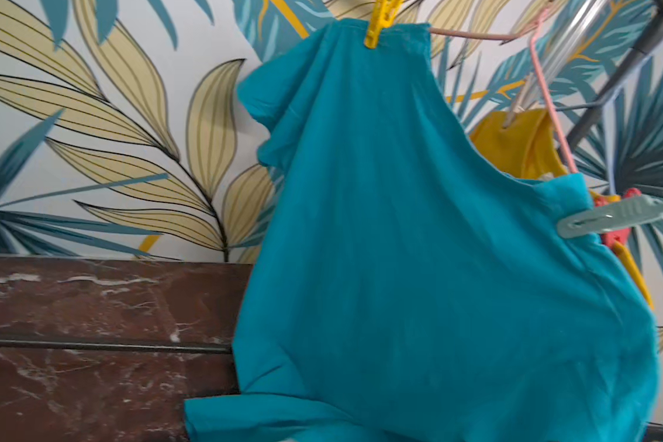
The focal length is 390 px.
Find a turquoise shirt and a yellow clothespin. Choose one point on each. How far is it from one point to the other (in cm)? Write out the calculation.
Turquoise shirt: pixel (434, 327), depth ≈ 36.5 cm
Yellow clothespin: pixel (387, 3), depth ≈ 38.4 cm
Offset in the image plane ≈ 29.6 cm
Depth offset = 38.4 - 36.5 = 1.9 cm
Straight-line distance = √(offset in the image plane² + depth offset²) = √(29.6² + 1.9²) = 29.7 cm
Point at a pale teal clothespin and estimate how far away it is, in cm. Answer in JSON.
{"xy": [636, 210], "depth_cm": 23.7}
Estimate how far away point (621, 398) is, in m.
0.246
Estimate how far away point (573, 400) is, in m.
0.263
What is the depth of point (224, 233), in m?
0.730
